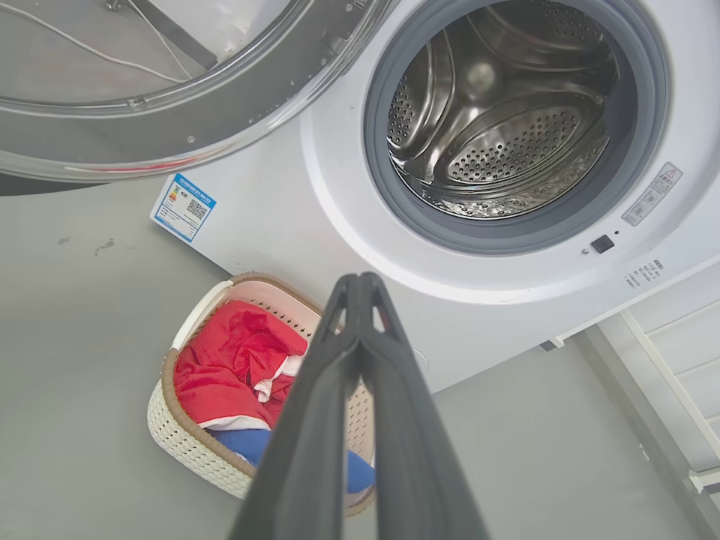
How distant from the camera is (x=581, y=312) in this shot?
536 mm

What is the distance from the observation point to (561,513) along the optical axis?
0.898 m

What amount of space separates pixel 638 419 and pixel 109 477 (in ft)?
6.453

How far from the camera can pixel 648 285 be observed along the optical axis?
486 mm

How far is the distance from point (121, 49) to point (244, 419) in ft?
3.020

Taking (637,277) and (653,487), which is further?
(653,487)

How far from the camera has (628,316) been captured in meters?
1.649

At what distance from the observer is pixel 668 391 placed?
156.6 cm

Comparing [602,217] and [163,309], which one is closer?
[602,217]

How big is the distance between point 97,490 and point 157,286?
0.279 meters

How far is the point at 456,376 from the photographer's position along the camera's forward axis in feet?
2.257

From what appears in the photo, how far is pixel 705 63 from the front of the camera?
335 mm

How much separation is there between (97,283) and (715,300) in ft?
6.839

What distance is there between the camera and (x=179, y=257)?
633mm

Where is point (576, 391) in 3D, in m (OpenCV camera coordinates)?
(0.809, 0.458, 1.341)

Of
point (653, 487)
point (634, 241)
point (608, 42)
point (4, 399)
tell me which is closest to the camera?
point (608, 42)

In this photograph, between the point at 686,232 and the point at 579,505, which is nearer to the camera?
the point at 686,232

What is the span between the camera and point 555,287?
533mm

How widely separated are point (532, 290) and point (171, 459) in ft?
1.789

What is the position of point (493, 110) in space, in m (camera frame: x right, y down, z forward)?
(0.280, -0.336, 0.751)

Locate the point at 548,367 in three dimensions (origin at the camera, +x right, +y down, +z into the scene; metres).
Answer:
(0.685, 0.355, 1.312)

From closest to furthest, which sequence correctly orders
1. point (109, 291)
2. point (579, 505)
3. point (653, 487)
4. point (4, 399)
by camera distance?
point (4, 399)
point (109, 291)
point (579, 505)
point (653, 487)

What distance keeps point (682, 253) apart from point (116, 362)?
75.3 centimetres
